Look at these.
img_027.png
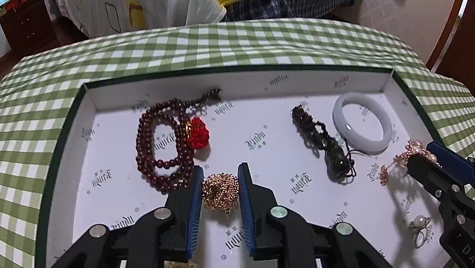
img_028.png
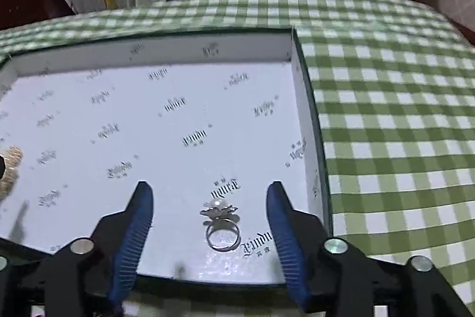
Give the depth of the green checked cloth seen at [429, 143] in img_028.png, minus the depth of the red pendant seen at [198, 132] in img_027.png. 1.5 in
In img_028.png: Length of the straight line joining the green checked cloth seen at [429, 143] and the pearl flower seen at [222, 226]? 6.7 in
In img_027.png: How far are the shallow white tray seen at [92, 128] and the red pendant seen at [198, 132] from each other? 4.1 in
